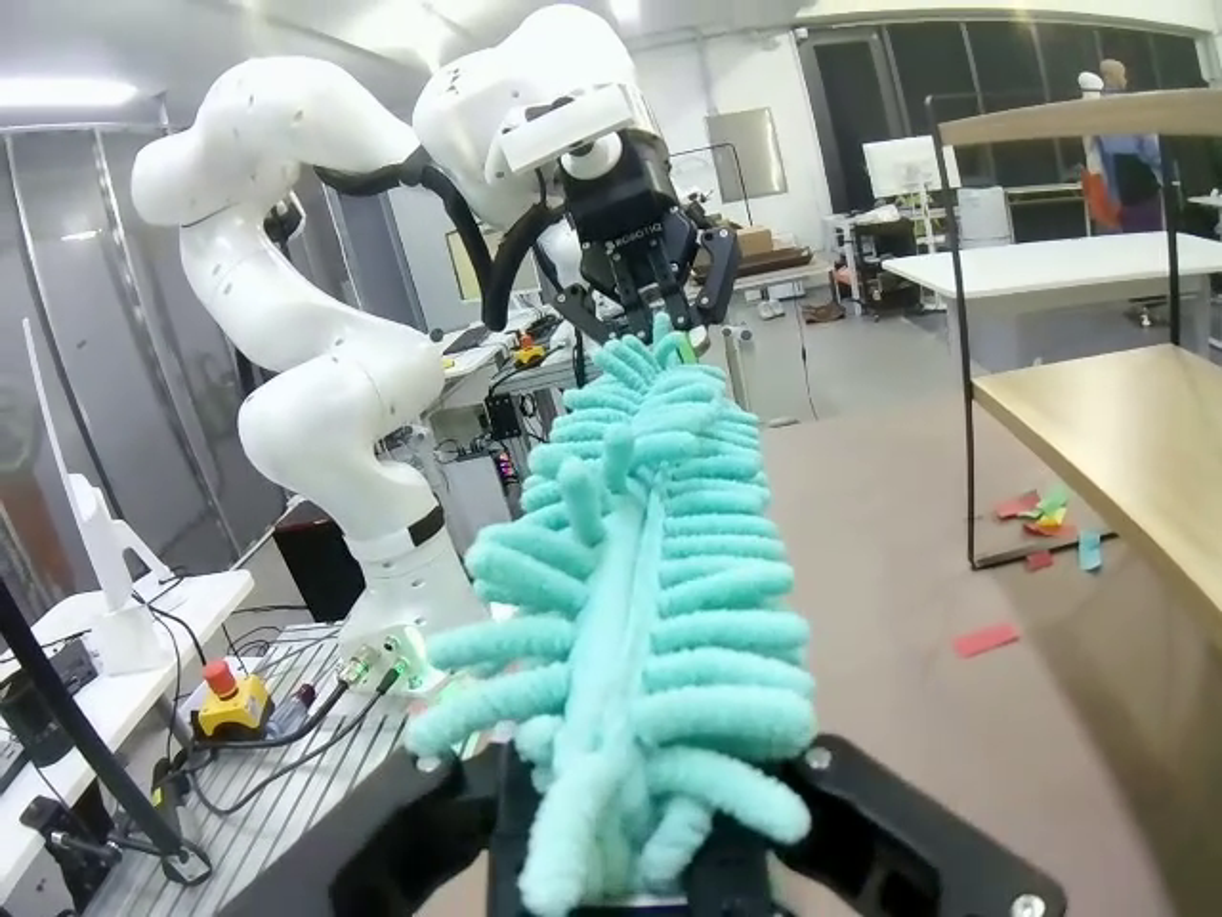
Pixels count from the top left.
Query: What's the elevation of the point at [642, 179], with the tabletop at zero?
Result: It's 0.342 meters up.
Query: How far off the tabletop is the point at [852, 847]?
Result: Its height is 0.244 meters.
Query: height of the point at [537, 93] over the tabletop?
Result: It's 0.427 meters up.
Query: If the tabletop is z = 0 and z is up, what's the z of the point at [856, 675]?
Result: Its height is 0.000 meters.
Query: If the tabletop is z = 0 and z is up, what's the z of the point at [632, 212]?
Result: Its height is 0.321 meters.
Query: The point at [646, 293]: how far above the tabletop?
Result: Its height is 0.267 meters.
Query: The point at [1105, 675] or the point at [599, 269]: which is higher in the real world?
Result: It's the point at [599, 269].
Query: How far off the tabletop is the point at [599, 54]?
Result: It's 0.449 meters up.
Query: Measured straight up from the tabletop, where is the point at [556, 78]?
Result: It's 0.435 meters up.
